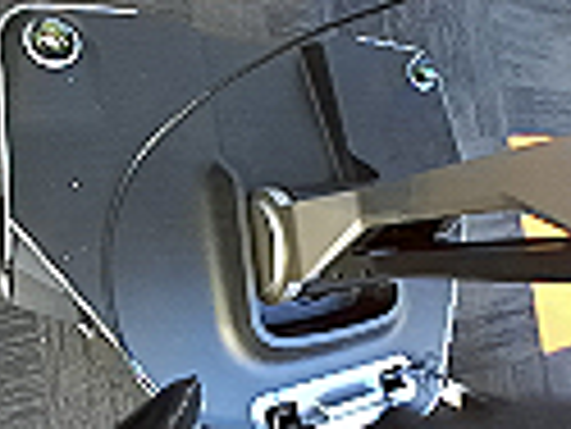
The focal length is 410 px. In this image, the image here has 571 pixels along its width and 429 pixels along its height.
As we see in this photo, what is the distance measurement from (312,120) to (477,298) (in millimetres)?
687

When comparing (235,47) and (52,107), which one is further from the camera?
(235,47)

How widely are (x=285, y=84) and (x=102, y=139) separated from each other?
0.290 meters

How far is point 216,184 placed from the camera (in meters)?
0.455

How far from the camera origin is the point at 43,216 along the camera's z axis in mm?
371

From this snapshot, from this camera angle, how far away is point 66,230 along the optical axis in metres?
0.377

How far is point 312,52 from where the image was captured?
623 mm

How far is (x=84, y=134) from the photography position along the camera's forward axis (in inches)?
16.12

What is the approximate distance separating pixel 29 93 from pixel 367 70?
0.463 meters

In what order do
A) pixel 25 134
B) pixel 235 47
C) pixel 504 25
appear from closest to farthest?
pixel 25 134
pixel 235 47
pixel 504 25

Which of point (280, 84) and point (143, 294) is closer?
point (143, 294)

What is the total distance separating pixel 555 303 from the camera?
110.9 cm

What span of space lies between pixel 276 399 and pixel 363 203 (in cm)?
24.2

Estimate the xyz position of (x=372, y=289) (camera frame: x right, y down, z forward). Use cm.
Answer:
(11.3, 10.0, 55.0)

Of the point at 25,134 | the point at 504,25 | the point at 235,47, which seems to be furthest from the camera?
the point at 504,25

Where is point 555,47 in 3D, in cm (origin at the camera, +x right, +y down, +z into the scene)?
(86.3, -53.6, 140.6)

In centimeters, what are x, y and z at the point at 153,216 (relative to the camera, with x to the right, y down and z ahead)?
(-14.0, 0.2, 42.1)

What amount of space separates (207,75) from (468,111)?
2.911 feet

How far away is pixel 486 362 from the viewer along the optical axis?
101.5 cm

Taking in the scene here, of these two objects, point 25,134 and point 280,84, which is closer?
point 25,134

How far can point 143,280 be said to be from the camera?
40.0cm

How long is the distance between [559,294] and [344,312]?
0.891 metres

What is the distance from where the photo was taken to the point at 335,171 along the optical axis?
588mm
